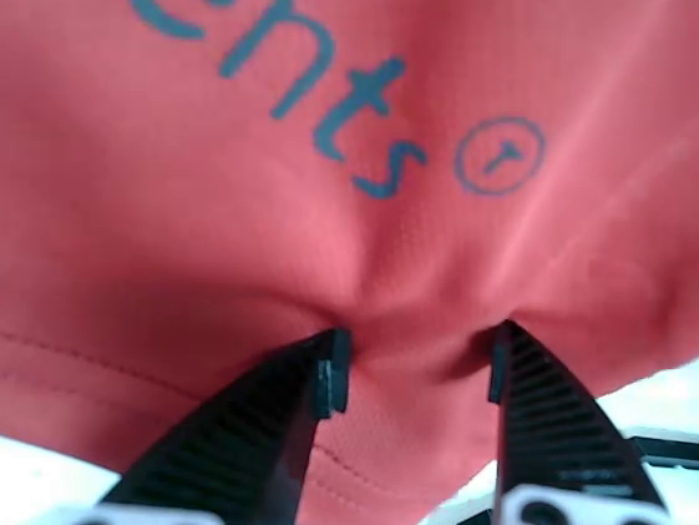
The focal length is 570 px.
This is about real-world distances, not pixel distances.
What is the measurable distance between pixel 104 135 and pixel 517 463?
0.076 metres

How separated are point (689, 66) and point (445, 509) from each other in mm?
142

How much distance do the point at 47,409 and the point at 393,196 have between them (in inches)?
2.97

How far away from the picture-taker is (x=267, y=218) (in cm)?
9.5

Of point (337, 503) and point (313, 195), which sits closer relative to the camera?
point (313, 195)

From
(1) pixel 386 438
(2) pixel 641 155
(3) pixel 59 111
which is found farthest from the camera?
(1) pixel 386 438

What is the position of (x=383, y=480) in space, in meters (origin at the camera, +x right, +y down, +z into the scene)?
(0.009, 0.059, 0.154)

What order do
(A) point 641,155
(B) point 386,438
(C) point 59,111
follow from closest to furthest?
(C) point 59,111, (A) point 641,155, (B) point 386,438

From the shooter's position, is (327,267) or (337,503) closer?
(327,267)

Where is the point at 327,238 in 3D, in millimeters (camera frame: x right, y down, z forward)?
(-4, -4, 101)

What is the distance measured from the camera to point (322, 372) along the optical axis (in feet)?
0.363

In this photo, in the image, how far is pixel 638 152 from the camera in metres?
0.104

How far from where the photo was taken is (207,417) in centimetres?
9.5

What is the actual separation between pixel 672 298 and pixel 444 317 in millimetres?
53

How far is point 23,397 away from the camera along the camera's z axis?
105 millimetres

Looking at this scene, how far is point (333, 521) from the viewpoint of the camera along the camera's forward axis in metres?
0.158

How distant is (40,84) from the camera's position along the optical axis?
7.5 centimetres

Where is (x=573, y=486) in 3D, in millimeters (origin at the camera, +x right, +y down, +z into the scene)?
(31, 31, 79)

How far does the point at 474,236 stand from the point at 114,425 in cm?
8.0

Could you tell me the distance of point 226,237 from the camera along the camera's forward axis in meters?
0.096

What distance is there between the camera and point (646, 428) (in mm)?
166

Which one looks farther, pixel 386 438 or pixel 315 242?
pixel 386 438

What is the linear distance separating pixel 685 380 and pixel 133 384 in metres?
0.138
